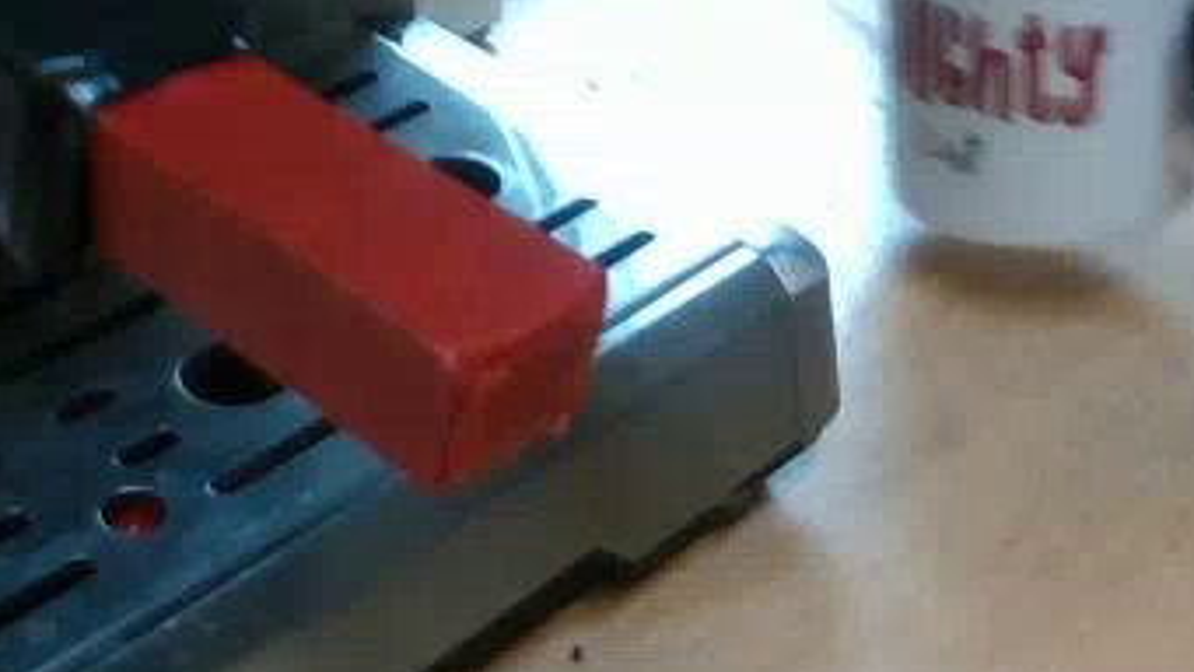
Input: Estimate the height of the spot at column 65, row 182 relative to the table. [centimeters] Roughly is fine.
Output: Approx. 19cm
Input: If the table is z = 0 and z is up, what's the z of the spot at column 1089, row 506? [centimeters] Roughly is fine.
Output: Approx. 0cm
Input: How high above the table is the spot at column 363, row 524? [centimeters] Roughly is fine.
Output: Approx. 5cm
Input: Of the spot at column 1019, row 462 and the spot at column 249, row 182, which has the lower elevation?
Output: The spot at column 1019, row 462
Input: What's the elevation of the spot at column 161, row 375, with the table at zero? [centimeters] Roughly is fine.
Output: Approx. 6cm
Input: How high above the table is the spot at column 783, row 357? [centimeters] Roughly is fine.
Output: Approx. 4cm
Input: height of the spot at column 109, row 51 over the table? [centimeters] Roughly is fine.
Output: Approx. 19cm
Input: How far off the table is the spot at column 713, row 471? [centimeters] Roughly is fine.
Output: Approx. 2cm
